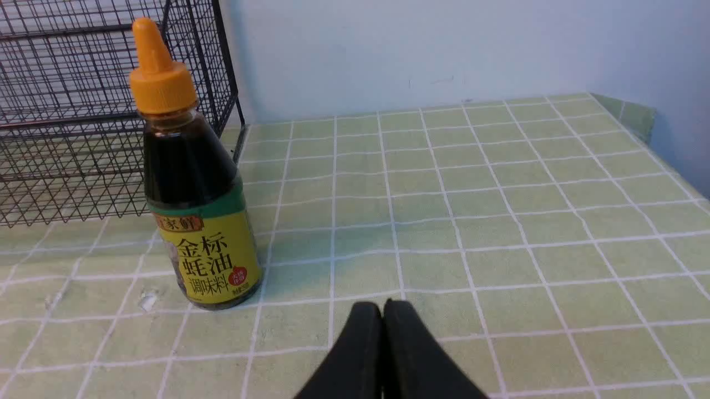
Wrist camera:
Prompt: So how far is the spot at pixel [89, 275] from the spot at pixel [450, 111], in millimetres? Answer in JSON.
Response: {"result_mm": 399}

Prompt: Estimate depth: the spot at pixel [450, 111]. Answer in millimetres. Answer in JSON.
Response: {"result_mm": 580}

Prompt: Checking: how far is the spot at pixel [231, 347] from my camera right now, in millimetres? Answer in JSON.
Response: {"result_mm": 319}

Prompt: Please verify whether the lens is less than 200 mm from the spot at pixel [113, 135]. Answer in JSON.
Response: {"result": false}

